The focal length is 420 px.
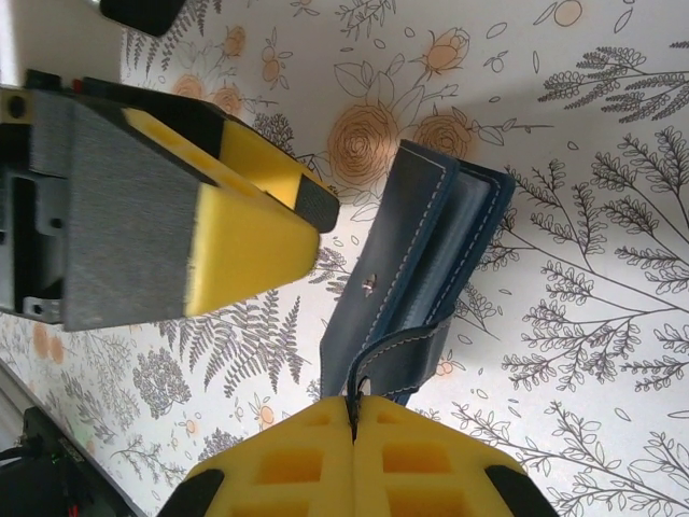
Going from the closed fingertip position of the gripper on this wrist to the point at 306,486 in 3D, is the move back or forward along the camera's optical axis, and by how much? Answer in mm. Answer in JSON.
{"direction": "back", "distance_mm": 35}

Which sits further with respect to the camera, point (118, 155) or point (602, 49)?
point (602, 49)

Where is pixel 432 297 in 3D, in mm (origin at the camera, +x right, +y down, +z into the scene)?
(25, 12, 125)

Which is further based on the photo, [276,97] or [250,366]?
[250,366]

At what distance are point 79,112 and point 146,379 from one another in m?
0.28

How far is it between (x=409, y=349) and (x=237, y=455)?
0.06m

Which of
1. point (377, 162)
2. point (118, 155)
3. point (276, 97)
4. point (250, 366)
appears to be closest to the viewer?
point (118, 155)

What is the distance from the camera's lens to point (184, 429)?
0.30 m

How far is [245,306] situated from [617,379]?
7.60 inches

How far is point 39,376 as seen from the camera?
0.45 meters

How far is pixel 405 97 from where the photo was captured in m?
0.19

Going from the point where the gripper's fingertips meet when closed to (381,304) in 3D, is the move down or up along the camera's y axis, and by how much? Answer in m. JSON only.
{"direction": "up", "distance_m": 0.021}

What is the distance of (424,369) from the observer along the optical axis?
4.96 inches

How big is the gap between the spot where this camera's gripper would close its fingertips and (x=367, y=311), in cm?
4.9

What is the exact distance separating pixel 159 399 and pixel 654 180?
331mm

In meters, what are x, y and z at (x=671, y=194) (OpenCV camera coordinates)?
(0.108, -0.021, 0.138)

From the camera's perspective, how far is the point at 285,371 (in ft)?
0.79

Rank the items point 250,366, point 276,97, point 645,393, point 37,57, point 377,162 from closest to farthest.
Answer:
point 37,57, point 645,393, point 377,162, point 276,97, point 250,366

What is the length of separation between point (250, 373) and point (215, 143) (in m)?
0.14

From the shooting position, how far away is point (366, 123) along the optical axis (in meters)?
0.20

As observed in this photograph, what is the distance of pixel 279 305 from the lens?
0.24 meters

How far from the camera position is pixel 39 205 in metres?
0.11

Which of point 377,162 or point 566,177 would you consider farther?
point 377,162

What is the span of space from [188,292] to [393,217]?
71 mm

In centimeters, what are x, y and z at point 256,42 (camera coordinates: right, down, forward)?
(-5.3, -12.6, 24.3)

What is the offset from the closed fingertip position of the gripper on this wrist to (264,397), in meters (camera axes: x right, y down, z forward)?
(-0.051, 0.048, 0.159)

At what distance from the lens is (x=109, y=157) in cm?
9.7
